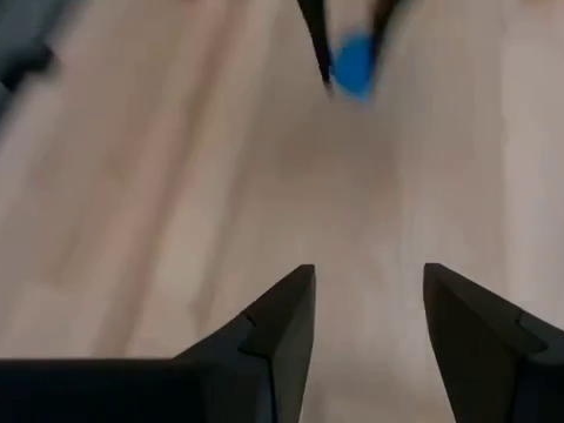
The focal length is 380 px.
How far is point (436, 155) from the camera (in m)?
0.278
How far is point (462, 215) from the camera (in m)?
0.258
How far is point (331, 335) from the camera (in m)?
0.234
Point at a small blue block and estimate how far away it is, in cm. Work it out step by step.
Position in the image: (350, 71)
Edge pixels: (351, 34), (351, 95)
Apparent span = 95 - 34 = 61 px
Actual span ≈ 3.6 cm
Depth = focal length * actual span / apparent span = 380 * 3.6 / 61 = 22.4 cm
